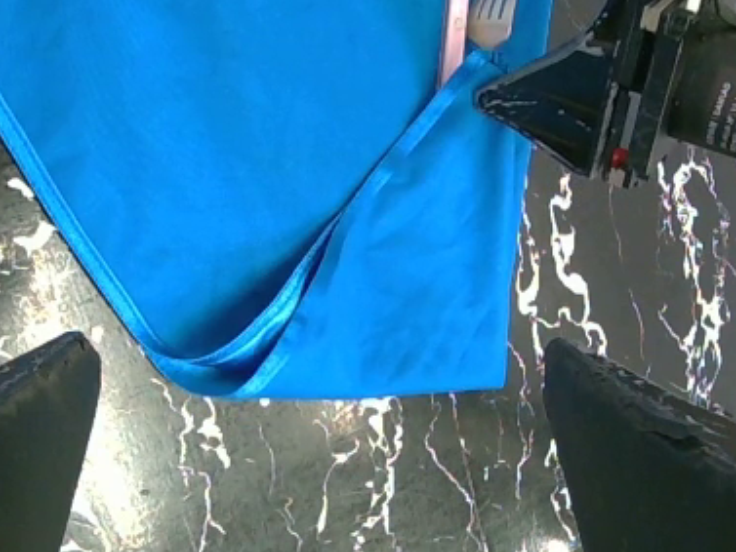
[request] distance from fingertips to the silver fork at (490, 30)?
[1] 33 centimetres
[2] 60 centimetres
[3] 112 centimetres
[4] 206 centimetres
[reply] [1] 33 centimetres
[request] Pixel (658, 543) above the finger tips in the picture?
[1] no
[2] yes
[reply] [1] no
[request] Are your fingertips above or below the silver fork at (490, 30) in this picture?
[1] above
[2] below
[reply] [2] below
